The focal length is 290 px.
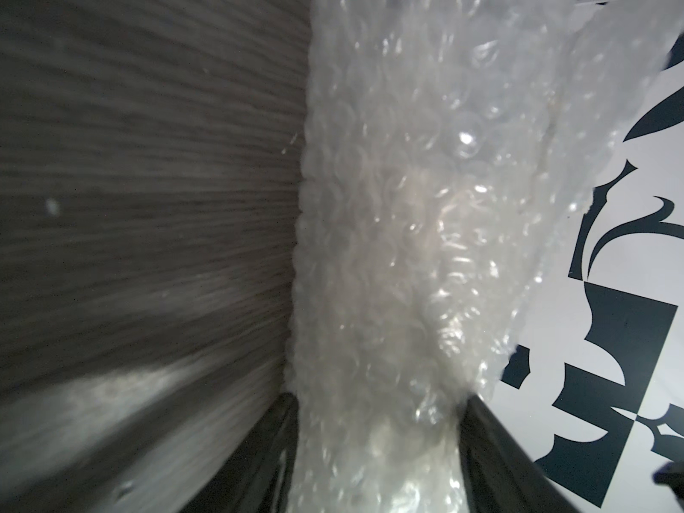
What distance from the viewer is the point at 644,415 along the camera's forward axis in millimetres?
486

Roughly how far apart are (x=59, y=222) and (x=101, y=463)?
0.179ft

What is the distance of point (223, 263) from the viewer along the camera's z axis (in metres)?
0.09

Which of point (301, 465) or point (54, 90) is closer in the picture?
point (54, 90)

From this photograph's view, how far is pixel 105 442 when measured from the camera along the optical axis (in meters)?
0.07

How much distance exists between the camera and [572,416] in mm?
557

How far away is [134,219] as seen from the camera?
2.61 inches

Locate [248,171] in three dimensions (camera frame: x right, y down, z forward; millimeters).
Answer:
(-26, -23, 84)

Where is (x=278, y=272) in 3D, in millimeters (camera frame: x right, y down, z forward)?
(-22, 5, 104)

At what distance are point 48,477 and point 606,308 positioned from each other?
708 millimetres

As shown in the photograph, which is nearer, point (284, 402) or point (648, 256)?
point (284, 402)

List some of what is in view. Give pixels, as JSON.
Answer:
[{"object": "vase", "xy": [416, 230]}]

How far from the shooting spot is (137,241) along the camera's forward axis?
0.222 feet

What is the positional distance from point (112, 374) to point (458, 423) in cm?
8.9

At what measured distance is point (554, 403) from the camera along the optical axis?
22.61 inches

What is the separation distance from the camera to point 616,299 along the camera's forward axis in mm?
487
